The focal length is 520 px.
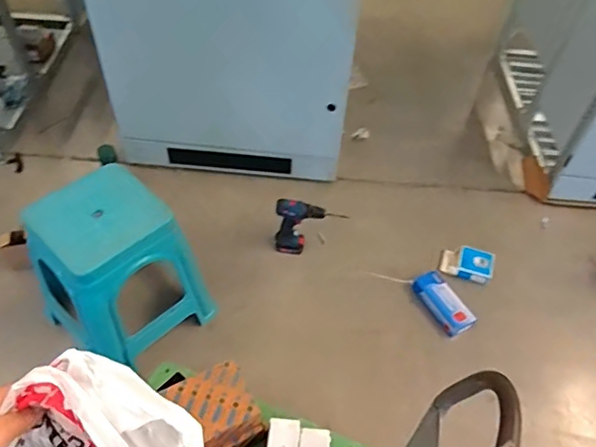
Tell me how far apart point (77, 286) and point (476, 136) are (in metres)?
1.618

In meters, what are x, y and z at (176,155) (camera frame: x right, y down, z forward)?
(-0.429, -0.239, 1.838)

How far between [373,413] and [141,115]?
1202mm

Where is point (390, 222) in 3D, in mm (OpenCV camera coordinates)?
(321, -5, 1790)

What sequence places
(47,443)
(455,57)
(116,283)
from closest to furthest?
1. (47,443)
2. (116,283)
3. (455,57)

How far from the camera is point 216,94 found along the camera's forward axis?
5.616 feet

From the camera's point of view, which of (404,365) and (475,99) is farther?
(475,99)

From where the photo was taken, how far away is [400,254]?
5.627ft

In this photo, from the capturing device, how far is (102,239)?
48.37 inches

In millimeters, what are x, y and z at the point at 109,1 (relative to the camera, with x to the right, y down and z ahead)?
(-540, -636, 1484)

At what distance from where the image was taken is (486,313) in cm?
157.7

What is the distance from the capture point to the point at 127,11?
59.66 inches

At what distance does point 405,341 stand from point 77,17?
196.4cm

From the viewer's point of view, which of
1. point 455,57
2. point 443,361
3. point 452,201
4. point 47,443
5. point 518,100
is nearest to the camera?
point 47,443

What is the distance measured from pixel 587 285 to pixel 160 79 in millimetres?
1518

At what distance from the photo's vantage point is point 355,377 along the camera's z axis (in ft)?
4.873

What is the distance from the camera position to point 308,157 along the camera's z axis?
1800mm

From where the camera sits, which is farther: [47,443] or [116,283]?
[116,283]

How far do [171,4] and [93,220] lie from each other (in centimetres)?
69.3

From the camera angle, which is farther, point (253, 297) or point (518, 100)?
point (518, 100)

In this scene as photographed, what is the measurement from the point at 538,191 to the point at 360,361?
0.960 m

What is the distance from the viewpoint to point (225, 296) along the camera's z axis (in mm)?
1596

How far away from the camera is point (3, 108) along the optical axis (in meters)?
1.929
